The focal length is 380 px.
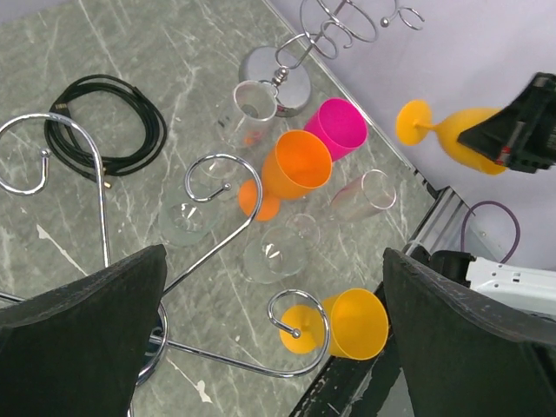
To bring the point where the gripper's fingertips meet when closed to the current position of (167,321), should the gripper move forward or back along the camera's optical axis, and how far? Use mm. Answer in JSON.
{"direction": "forward", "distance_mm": 361}

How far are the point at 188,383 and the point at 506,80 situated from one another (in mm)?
701

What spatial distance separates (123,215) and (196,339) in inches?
7.98

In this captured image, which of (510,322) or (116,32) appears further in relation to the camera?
(116,32)

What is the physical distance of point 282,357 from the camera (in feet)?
1.862

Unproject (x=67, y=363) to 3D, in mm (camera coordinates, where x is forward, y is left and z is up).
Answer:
(85, 47, -35)

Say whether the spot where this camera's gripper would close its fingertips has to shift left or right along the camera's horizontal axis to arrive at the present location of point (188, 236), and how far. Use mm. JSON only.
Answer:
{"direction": "left", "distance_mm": 131}

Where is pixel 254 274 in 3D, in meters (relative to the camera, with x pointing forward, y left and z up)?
(0.566, 0.036, -0.099)

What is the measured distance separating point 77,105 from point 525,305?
713 mm

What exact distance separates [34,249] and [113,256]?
93mm

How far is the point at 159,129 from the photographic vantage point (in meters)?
0.594

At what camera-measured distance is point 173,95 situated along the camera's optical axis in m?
0.632

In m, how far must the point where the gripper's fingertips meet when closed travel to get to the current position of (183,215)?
0.431

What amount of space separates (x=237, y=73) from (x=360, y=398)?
60.4cm

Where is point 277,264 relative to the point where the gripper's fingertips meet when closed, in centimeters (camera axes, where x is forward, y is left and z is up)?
(44.3, -0.2, -7.0)

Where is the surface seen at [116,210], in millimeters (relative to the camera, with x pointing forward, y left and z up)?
(536, 228, -3)

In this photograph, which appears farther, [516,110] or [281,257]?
[281,257]

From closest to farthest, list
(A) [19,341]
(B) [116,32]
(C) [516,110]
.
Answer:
(A) [19,341] → (C) [516,110] → (B) [116,32]

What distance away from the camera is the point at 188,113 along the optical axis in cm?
63.3

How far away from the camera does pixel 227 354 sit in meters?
0.537

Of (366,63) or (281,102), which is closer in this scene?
(281,102)

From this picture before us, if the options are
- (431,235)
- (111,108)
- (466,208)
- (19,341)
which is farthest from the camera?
(466,208)

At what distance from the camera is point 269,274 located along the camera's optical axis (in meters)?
0.571

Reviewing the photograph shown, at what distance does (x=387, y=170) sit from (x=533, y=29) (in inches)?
13.40

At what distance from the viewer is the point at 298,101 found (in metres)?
0.729

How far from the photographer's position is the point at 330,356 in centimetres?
60.2

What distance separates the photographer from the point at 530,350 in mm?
58
